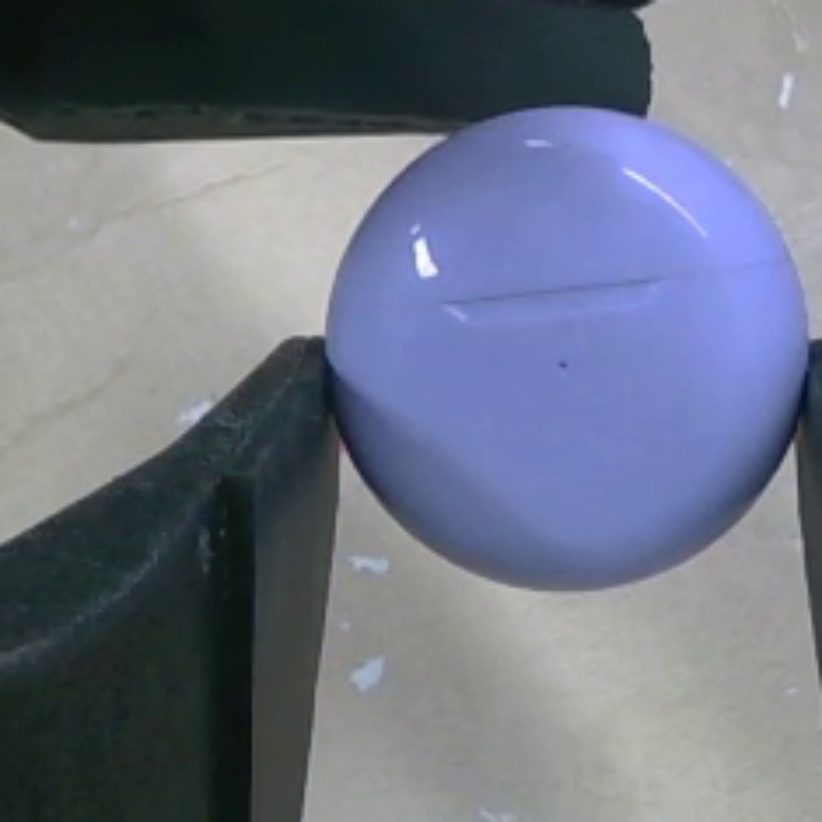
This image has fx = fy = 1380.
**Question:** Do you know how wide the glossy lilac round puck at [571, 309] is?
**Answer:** Around 4.7 cm

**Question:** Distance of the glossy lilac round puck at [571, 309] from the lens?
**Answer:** Around 13.1 cm

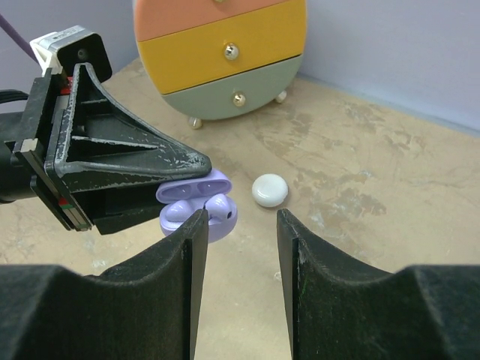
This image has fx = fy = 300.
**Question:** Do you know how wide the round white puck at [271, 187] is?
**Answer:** Around 4.8 cm

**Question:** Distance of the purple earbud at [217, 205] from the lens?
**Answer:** Around 18.0 cm

